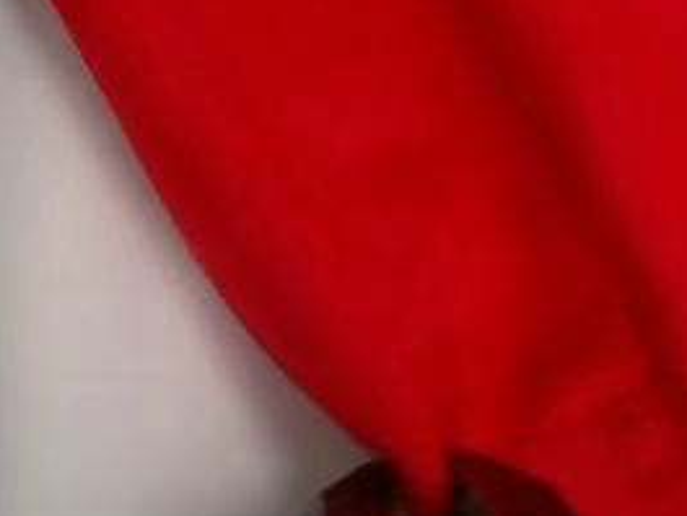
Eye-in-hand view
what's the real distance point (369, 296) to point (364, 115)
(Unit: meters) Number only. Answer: 0.018
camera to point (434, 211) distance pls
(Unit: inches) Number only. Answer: 4.0
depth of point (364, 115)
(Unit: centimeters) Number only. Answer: 10.0
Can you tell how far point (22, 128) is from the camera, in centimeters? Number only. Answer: 9.7
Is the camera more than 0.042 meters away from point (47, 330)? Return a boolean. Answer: true
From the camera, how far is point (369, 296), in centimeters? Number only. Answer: 9.4
